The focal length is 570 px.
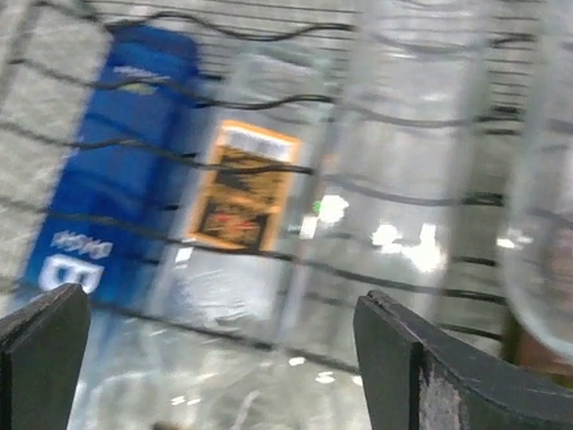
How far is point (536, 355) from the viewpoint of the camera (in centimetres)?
26.6

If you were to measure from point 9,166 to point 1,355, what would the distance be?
40.4 centimetres

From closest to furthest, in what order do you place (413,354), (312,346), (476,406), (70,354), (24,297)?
(476,406), (413,354), (70,354), (24,297), (312,346)

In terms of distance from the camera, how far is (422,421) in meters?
0.095

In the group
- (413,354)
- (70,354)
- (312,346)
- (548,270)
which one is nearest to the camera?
(413,354)

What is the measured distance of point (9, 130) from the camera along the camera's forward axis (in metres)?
0.463

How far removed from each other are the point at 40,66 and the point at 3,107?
0.047 meters

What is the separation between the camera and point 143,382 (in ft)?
1.226

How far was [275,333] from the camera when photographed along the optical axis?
364mm

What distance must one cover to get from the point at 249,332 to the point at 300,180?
0.365ft

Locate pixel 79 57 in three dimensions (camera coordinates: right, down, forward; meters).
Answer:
(-0.175, -0.133, 0.472)

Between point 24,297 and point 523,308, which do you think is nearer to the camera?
point 523,308

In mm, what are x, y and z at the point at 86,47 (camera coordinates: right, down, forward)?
(-170, -141, 474)

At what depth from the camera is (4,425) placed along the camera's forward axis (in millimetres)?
95

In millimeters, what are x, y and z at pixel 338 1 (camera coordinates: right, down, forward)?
(38, -159, 435)

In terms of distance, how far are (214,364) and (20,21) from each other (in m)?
0.359

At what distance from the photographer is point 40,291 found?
0.320 meters

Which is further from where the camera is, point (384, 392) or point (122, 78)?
point (122, 78)

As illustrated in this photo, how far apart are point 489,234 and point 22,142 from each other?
1.189ft

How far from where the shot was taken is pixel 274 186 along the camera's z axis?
316mm

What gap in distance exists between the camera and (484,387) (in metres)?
0.082

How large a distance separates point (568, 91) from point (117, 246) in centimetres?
24.5

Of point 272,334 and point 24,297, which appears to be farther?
point 272,334
